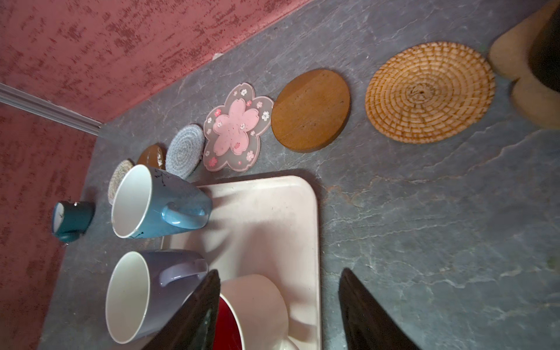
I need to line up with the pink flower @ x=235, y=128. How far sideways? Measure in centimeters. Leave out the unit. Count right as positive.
-7

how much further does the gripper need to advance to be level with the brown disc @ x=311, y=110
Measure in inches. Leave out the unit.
8

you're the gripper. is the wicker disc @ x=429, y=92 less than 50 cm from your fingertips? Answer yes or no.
Yes

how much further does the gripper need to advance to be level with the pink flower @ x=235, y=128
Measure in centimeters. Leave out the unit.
26

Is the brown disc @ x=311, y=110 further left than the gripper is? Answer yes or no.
No

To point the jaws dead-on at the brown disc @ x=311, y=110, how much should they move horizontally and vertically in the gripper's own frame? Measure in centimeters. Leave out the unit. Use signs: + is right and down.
[4, -4]

